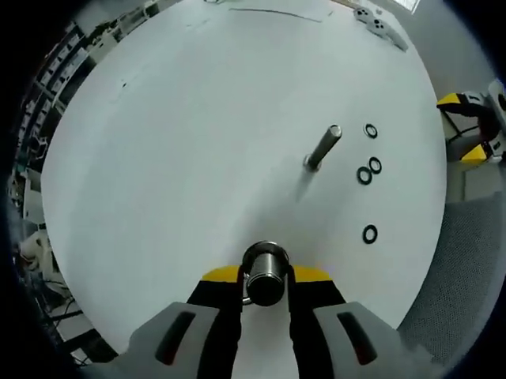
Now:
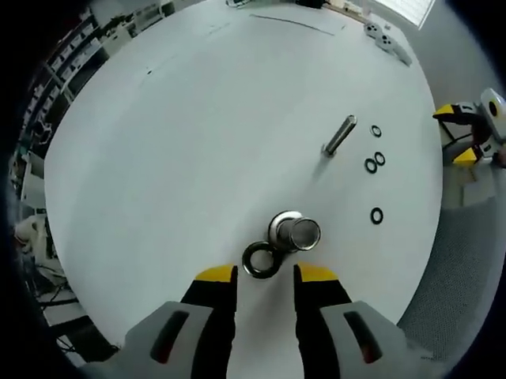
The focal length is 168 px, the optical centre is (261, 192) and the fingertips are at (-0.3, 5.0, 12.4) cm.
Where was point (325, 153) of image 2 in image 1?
[307, 167]
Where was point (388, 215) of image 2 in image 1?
[383, 232]
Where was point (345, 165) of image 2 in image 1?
[332, 178]
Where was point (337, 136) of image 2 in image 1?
[320, 147]
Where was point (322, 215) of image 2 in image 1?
[309, 237]
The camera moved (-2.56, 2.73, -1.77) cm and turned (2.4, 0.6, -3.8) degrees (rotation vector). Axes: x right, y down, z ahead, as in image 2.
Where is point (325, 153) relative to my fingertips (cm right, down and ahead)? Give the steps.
Match in image 1: (307, 167)
Lens distortion: too large to triangulate
Estimated depth ≈ 17.1 cm
Right of the camera ≈ 7.0 cm
Down from the camera ≈ -4.2 cm
From the fingertips = (right, down, depth) - fingertips = (7.0, -4.2, 17.1) - (-0.3, 5.0, 12.4) = (7.3, -9.2, 4.7) cm
Would closing now pinch that exact spot? no
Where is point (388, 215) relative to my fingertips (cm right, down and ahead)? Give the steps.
Match in image 1: (383, 232)
Lens distortion: too large to triangulate
Estimated depth ≈ 15.5 cm
Right of the camera ≈ 15.0 cm
Down from the camera ≈ 2.8 cm
From the fingertips = (right, down, depth) - fingertips = (15.0, 2.8, 15.5) - (-0.3, 5.0, 12.4) = (15.3, -2.2, 3.1) cm
Would closing now pinch that exact spot? no
